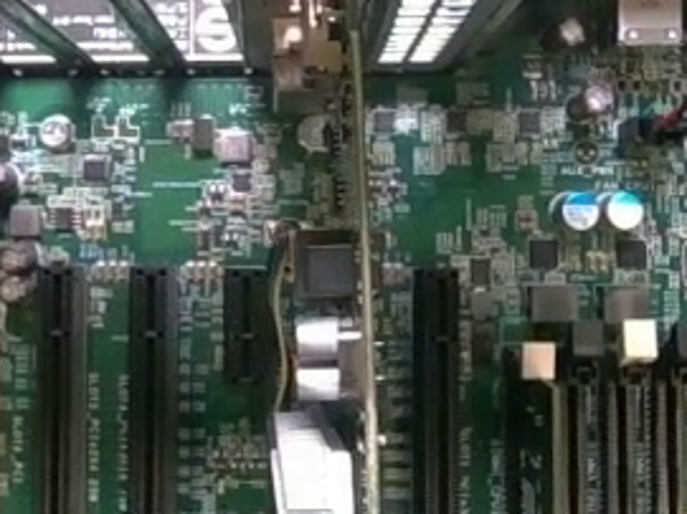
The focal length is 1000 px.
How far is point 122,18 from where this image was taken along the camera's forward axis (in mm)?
174

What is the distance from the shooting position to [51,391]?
21.9 centimetres

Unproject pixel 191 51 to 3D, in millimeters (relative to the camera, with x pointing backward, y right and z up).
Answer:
(-209, -33, 44)

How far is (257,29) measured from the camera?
0.174 metres

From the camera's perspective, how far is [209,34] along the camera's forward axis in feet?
0.647

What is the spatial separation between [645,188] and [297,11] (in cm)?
10.1

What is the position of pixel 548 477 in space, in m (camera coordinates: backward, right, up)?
(-0.221, 0.043, -0.046)

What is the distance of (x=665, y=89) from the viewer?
0.224 metres

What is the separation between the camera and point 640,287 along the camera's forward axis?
222mm

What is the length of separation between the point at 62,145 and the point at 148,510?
83 mm

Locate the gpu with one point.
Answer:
(361, 193)

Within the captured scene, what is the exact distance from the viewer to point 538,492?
220mm

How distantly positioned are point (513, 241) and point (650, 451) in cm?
5.3

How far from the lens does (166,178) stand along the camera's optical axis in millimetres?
221

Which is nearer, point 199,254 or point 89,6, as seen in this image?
point 89,6

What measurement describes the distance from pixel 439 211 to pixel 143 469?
8.7 cm

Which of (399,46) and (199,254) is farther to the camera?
(199,254)
